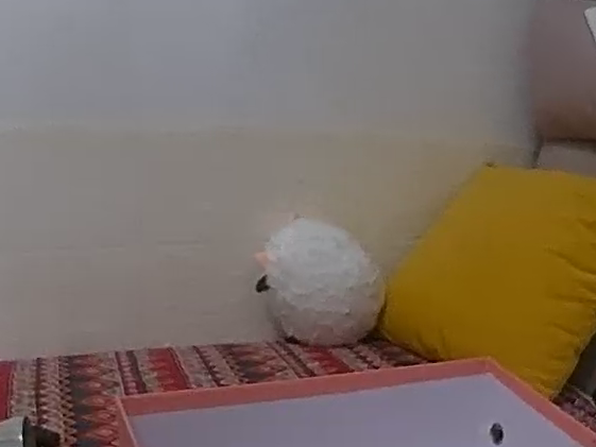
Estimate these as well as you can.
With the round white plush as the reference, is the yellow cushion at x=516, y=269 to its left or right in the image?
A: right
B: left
A: right
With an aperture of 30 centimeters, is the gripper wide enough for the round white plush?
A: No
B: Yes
B: Yes
